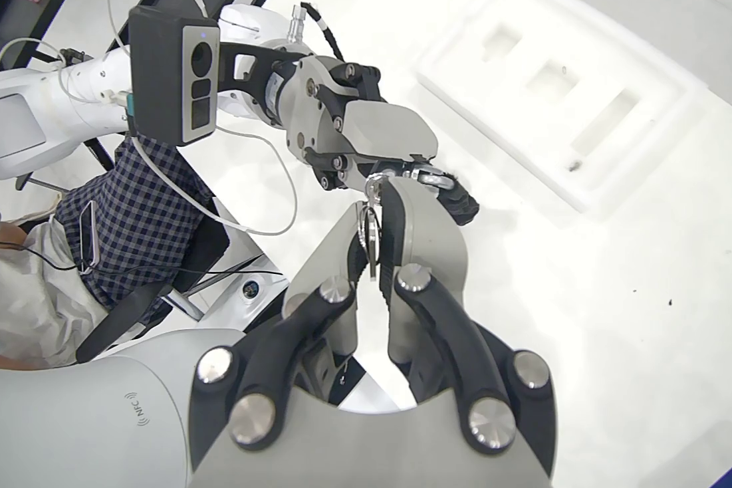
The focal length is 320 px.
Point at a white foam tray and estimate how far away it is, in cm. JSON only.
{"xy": [608, 61], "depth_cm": 39.6}
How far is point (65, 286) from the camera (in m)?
0.620
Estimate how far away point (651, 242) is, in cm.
38.9
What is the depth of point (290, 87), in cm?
23.4
